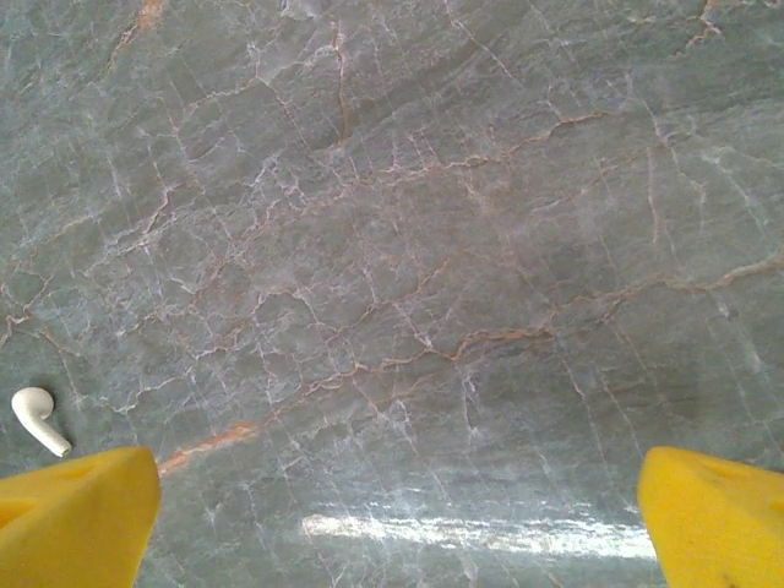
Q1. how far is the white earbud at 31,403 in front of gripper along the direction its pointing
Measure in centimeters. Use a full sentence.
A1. For the fingertips to be even with the white earbud at 31,403, the arm must advance 9.2 centimeters.

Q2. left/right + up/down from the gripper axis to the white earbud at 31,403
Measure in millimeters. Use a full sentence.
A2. It's 156 millimeters left and 60 millimeters down in the gripper's frame.

